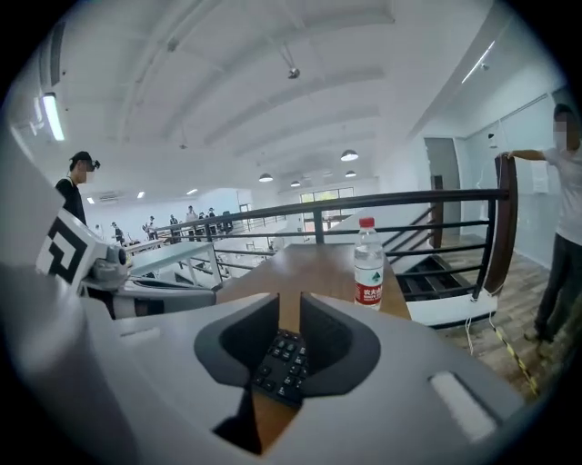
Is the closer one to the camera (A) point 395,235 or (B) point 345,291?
(B) point 345,291

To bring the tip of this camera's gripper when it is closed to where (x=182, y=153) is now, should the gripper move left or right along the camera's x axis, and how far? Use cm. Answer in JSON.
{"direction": "left", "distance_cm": 325.7}

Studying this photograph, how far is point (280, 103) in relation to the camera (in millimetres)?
2683

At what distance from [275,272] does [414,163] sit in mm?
3548

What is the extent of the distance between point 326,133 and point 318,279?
482.8 centimetres

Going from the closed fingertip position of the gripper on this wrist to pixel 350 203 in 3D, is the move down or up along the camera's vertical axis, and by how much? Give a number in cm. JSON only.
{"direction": "up", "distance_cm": 20.6}

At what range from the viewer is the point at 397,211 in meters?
1.824

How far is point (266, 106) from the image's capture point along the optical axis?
2.729 m

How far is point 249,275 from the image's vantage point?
57.1 centimetres

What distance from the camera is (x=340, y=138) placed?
4.020 m

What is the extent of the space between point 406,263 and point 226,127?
16.819ft

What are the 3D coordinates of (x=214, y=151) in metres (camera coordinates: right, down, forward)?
(-2.627, -2.584, 3.990)

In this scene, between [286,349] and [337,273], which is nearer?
[286,349]

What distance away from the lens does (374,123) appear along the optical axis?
3243 mm

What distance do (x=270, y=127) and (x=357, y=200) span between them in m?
4.001

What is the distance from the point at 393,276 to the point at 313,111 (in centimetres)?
424.6

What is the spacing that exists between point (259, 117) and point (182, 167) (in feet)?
8.845

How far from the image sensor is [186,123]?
2414 millimetres

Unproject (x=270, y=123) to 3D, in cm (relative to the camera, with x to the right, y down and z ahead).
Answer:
(-59.9, -295.4, 338.9)

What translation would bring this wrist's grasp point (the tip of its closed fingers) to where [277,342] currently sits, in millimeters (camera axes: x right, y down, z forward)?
(-18, 162, 105)

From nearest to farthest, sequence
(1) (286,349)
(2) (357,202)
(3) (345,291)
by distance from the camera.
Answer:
(1) (286,349), (3) (345,291), (2) (357,202)

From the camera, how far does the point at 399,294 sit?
302 mm

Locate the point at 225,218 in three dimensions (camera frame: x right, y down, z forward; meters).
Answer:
(-0.686, -0.092, 1.364)

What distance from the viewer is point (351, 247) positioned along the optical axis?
0.766m

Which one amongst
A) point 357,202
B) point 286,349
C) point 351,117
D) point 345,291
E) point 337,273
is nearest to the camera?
point 286,349

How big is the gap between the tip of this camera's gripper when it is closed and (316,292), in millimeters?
344

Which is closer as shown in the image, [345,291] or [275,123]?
[345,291]
